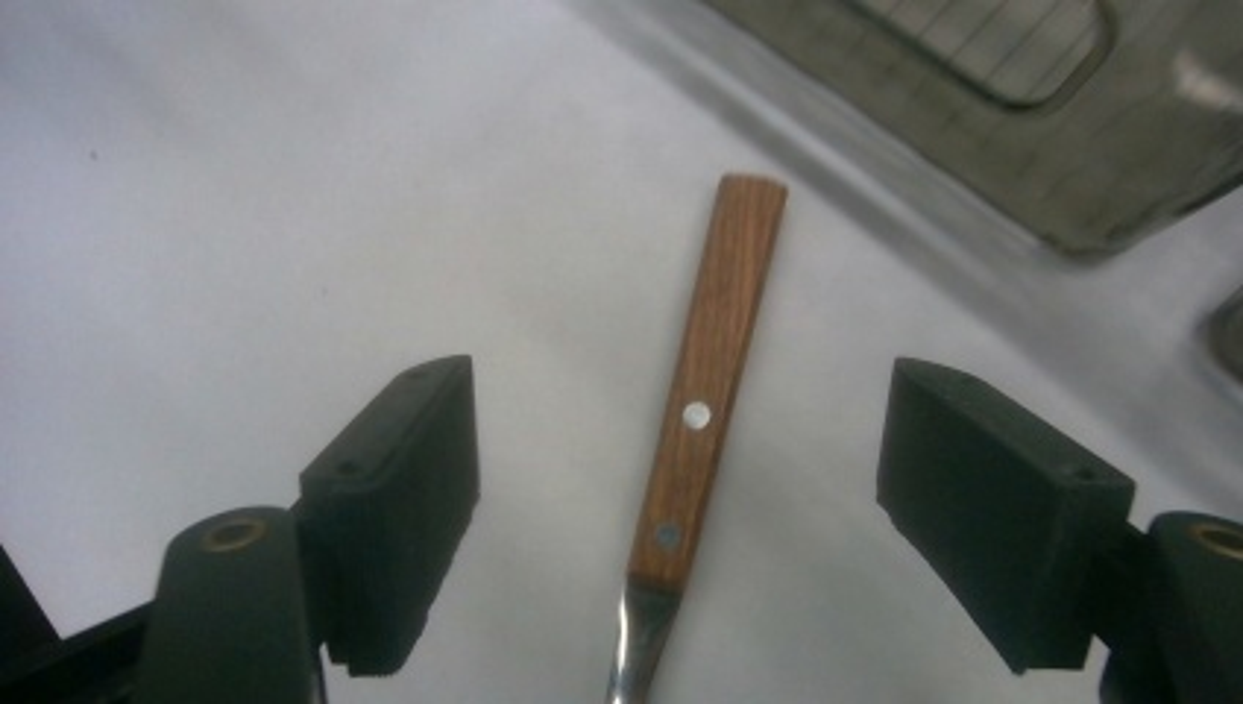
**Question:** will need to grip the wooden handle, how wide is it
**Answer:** Close to 1.4cm.

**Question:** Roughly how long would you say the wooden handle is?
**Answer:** 9.7cm.

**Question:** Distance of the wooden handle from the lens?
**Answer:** 14.5cm from the camera.

